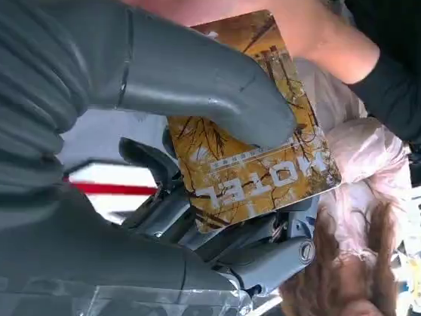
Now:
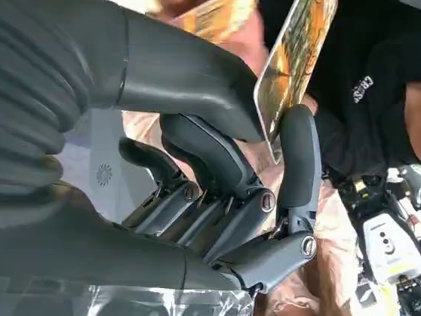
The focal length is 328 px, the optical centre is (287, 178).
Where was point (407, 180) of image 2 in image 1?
out of view
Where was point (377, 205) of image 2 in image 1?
out of view
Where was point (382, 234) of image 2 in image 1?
out of view
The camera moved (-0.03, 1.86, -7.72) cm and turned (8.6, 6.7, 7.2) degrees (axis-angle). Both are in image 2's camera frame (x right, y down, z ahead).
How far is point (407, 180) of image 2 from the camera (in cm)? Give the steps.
Same point in image 1: out of view, so can't triangulate
Depth by eye: about 205.2 cm
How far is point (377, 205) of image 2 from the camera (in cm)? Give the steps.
Same point in image 1: out of view, so can't triangulate
Depth by eye: about 203.8 cm
